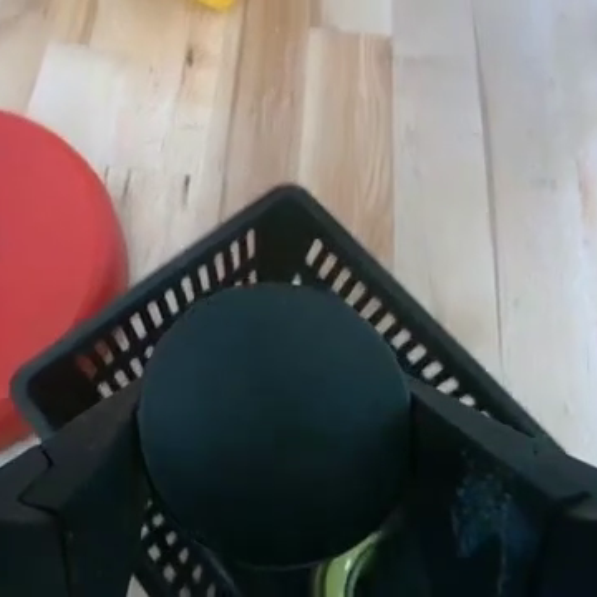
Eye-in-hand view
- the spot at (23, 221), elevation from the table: 2.7 cm
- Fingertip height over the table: 9.9 cm
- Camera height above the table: 20.8 cm
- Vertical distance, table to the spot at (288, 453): 12.1 cm
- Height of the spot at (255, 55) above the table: 0.0 cm
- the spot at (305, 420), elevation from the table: 12.1 cm
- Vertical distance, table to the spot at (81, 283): 2.6 cm
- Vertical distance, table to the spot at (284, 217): 5.1 cm
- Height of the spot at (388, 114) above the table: 0.0 cm
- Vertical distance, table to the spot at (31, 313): 2.7 cm
